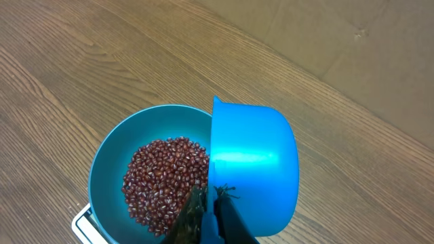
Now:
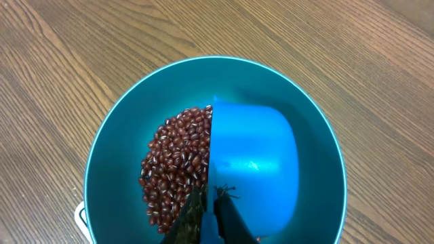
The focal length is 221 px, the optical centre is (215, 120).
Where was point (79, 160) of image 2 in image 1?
[73, 185]
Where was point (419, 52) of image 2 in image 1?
[312, 89]
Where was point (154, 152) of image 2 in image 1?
[132, 170]
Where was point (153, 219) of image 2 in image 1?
[132, 214]
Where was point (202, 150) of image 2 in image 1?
[163, 164]
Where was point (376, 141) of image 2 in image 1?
hidden
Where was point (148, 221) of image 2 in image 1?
[129, 216]
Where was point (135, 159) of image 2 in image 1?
[118, 175]
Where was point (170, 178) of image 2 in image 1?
[143, 185]
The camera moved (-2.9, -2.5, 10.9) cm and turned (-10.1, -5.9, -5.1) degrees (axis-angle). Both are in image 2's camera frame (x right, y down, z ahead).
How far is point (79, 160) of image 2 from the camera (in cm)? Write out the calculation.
Match in image 1: (73, 185)
Lens distortion: small
With the camera's turn undone = (73, 185) rotated by (10.1, 5.9, 5.1) degrees = (104, 131)
Shift in y = 131 - 160 = -29 px
Pixels from centre = 131 - 120 = 11 px
Depth = (focal length * move down - pixels from centre * move ahead) / shift = (221 * (-2.5) - 11 * 10.9) / (-29) = (-552.5 - 119.9) / (-29) = -672.4 / (-29) = 23.2 cm
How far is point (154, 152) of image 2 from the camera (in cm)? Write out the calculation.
Match in image 1: (132, 170)
Lens distortion: small
With the camera's turn undone = (132, 170) rotated by (10.1, 5.9, 5.1) degrees = (156, 123)
Shift in y = 123 - 152 = -29 px
Pixels from centre = 123 - 120 = 3 px
Depth = (focal length * move down - pixels from centre * move ahead) / shift = (221 * (-2.5) - 3 * 10.9) / (-29) = (-552.5 - 32.7) / (-29) = -585.2 / (-29) = 20.2 cm
